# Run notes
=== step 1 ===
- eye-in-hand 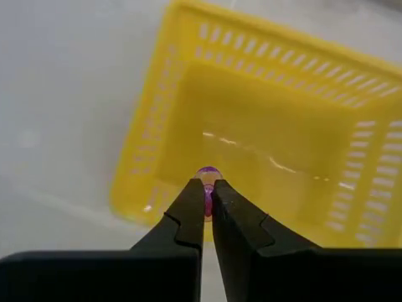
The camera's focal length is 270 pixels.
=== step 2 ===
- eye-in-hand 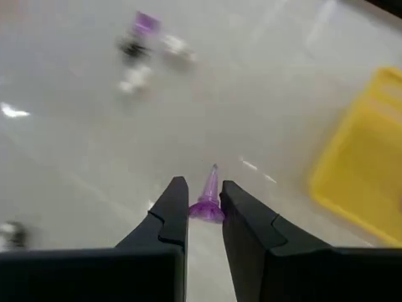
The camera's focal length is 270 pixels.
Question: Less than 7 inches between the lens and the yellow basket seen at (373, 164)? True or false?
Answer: false

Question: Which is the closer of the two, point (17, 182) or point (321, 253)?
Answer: point (321, 253)

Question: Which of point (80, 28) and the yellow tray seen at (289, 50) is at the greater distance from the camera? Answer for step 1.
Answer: point (80, 28)

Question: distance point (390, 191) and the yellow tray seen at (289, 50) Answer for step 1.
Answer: 3.8 inches

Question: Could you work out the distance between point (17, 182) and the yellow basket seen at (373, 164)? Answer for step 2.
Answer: 13.3 inches

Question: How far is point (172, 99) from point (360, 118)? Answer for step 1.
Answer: 5.1 inches

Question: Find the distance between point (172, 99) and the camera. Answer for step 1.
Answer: 7.2 inches

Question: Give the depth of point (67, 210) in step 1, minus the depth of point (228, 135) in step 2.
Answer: -2.9 inches

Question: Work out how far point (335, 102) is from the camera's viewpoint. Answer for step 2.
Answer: 10.2 inches

